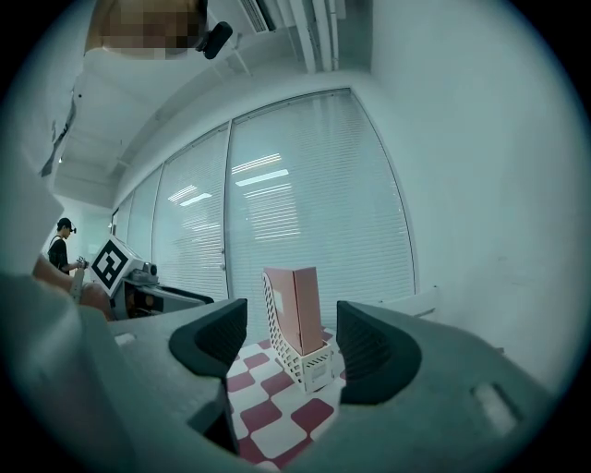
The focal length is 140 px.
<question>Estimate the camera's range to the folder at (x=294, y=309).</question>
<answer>about 11.2 in</answer>
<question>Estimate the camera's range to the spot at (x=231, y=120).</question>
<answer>about 38.8 in</answer>
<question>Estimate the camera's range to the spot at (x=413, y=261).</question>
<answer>about 22.7 in</answer>
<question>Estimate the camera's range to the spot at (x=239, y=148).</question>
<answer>about 37.5 in</answer>
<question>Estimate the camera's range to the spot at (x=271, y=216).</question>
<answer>about 32.0 in</answer>
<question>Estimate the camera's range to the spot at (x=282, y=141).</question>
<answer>about 34.1 in</answer>
